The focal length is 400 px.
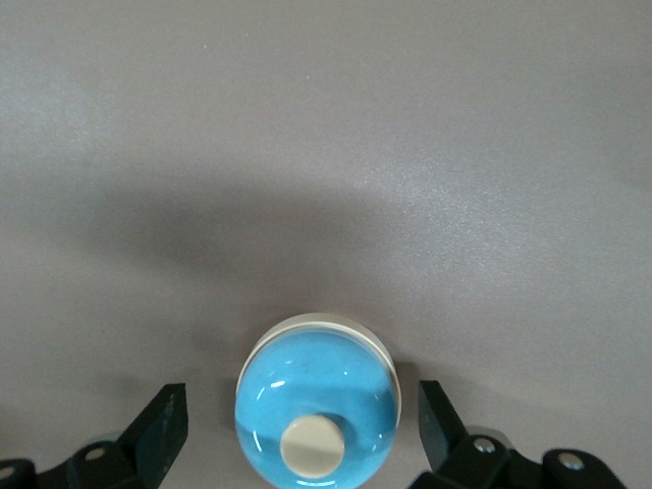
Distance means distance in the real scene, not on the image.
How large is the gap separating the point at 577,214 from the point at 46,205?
8.30 inches

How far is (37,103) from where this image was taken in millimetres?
155

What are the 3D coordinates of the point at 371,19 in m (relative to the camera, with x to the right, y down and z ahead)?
(0.016, -0.087, 0.150)

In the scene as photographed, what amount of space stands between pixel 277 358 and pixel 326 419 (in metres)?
0.026

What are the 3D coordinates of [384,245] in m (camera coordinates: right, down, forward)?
(0.022, 0.000, 0.155)

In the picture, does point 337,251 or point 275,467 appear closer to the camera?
point 275,467

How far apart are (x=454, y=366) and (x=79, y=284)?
15.5 centimetres

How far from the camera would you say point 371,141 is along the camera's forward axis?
0.153m

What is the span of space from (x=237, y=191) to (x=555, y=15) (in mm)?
138

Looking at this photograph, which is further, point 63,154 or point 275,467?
point 63,154

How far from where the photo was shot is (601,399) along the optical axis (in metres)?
0.157

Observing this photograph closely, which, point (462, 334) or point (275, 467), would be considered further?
point (462, 334)

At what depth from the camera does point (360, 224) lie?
155mm

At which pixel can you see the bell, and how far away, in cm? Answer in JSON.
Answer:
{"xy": [317, 408], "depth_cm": 12.5}

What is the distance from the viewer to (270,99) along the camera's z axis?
0.153 metres

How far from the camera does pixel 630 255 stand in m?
0.153

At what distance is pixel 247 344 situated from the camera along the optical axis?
0.159 meters

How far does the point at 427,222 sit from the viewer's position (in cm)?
15.4
